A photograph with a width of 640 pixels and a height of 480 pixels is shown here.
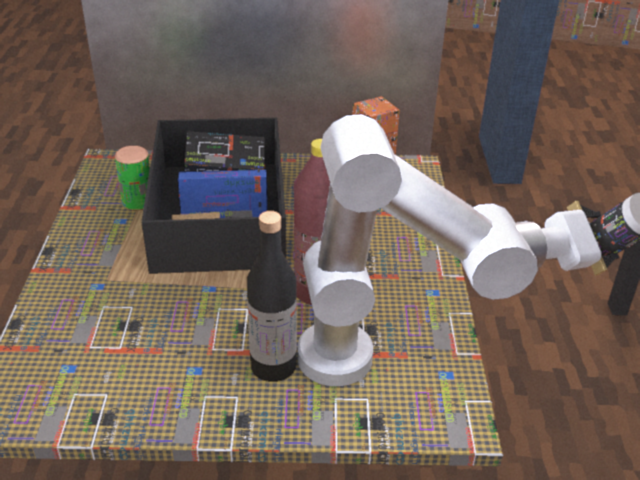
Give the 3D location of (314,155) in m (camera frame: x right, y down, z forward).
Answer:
(-0.009, -0.137, 1.284)

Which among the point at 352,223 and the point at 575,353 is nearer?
the point at 352,223

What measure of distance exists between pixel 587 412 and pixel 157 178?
132.5 centimetres

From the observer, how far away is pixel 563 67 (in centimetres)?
391.3

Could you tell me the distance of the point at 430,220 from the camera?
109.4cm

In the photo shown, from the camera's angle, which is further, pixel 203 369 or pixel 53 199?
pixel 53 199

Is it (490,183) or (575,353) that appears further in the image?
(490,183)

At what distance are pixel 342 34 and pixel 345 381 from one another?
36.53 inches

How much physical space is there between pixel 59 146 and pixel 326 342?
7.541ft

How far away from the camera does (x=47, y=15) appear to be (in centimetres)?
431.9

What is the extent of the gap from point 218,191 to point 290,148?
0.50m

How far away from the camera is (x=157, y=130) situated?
1690mm

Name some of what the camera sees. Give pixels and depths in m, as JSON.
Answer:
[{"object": "bottle", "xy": [271, 306], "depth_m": 1.187}, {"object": "box", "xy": [223, 193], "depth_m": 1.595}]

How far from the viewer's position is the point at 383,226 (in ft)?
5.36

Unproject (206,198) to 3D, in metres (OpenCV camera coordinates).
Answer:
(-0.228, -0.083, 1.596)

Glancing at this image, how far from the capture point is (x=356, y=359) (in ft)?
4.21

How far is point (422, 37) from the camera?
1873 mm

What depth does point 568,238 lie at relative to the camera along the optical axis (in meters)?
1.19
